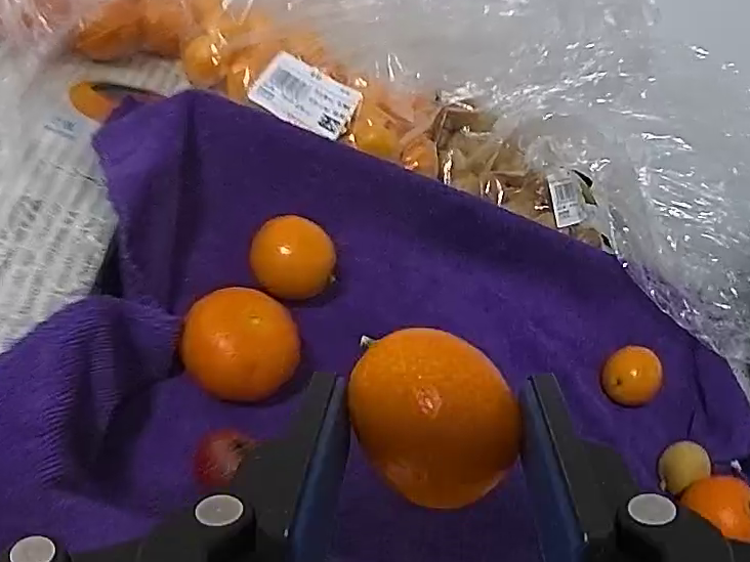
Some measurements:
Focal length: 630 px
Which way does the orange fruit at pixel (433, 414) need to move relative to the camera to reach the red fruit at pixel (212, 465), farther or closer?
farther
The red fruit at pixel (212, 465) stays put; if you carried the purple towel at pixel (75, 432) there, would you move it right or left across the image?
right
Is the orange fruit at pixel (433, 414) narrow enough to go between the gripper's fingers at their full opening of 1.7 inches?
yes
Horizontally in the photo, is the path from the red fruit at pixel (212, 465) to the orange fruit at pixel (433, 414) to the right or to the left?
right
